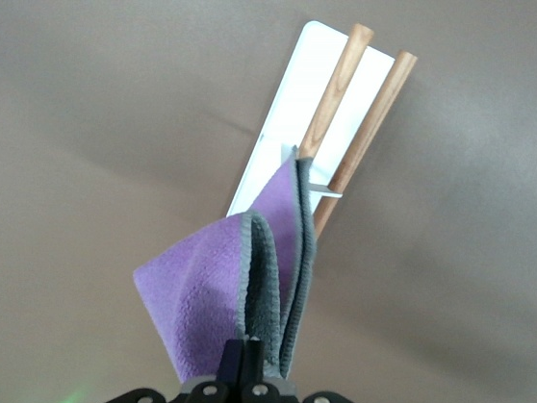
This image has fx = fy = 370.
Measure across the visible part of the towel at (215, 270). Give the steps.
True span ≈ 10.2 cm
Edges: (134, 274), (311, 267)
Span in the image = √((311 − 134)² + (274 − 267)²) = 177 px
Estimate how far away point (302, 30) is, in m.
0.361
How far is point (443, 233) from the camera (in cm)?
44.8
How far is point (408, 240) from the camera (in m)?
0.455
